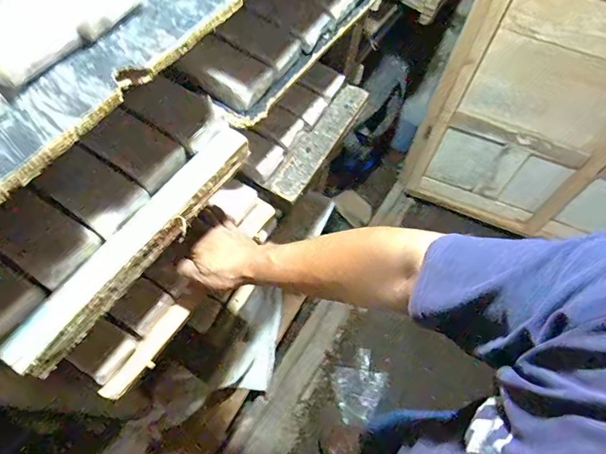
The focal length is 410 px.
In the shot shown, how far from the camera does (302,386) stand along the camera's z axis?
1.347m

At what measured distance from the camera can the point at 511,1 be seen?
1.065m

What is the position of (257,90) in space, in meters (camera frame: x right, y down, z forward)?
(-0.061, -0.187, 0.554)

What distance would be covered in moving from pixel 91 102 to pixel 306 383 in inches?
48.53

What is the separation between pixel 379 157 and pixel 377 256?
1.333 meters

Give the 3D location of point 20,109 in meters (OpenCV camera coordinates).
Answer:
(-0.200, -0.083, 0.287)

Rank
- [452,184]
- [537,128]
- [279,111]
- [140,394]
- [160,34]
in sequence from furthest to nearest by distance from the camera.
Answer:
[452,184]
[537,128]
[140,394]
[279,111]
[160,34]

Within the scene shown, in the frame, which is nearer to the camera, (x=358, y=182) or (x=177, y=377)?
(x=177, y=377)

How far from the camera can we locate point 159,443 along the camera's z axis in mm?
1117

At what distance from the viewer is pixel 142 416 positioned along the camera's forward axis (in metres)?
1.107

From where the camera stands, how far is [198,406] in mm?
1188

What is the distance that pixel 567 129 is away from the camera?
4.230 feet

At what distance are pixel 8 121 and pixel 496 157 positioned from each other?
4.947 feet

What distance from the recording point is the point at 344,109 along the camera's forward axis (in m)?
0.806

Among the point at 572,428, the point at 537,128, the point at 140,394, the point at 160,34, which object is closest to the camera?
the point at 572,428

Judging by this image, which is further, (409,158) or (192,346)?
(409,158)

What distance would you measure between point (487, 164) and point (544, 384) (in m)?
1.430

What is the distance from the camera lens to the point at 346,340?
4.702ft

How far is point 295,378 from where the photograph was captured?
1344 mm

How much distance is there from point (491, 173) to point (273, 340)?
1016 mm

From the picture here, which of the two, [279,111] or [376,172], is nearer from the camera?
[279,111]

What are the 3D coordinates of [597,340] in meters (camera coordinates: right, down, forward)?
(0.158, 0.061, 0.217)

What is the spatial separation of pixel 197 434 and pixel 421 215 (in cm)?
122.2
